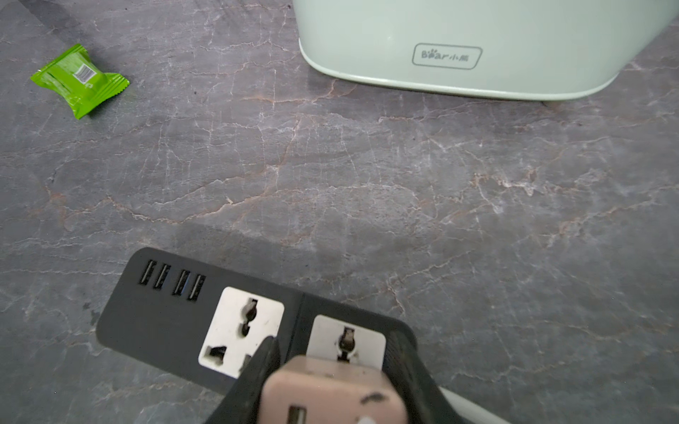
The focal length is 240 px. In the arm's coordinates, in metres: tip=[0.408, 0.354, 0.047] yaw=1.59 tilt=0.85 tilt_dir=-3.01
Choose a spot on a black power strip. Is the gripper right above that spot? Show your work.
Black power strip: at (155, 316)
Spot straight below the gripper: (334, 346)
Offset right in the image ~ -0.093 m
Offset up in the image ~ 0.010 m
Image right, in the arm's axes = (cos(yaw), sin(yaw)) = (cos(1.59), sin(1.59)) = (-0.019, 1.000)
Image up, in the arm's axes = (-sin(yaw), cos(yaw)) = (-1.000, -0.019)
Move = offset right * image right + offset up * image up = -0.093 * (-0.019, 1.000) + 0.010 * (-1.000, -0.019) = (-0.008, -0.093) m
New position = tip + move = (0.408, 0.354) + (-0.008, -0.093) = (0.400, 0.261) m
Length of the move = sqrt((-0.008)**2 + (-0.093)**2) = 0.093 m
Lined up (within 0.02 m)? 0.093 >= 0.02, so no
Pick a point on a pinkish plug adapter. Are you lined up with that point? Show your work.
Pinkish plug adapter: at (324, 392)
Spot straight below the gripper: (334, 346)
Offset right in the image ~ 0.002 m
Offset up in the image ~ -0.007 m
Image right, in the arm's axes = (cos(yaw), sin(yaw)) = (cos(1.59), sin(1.59)) = (-0.019, 1.000)
Image up, in the arm's axes = (-sin(yaw), cos(yaw)) = (-1.000, -0.019)
Move = offset right * image right + offset up * image up = 0.002 * (-0.019, 1.000) + (-0.007) * (-1.000, -0.019) = (0.007, 0.002) m
New position = tip + move = (0.408, 0.354) + (0.007, 0.002) = (0.415, 0.356) m
Length of the move = sqrt(0.007**2 + 0.002**2) = 0.007 m
Lined up (within 0.02 m)? 0.007 < 0.02, so yes
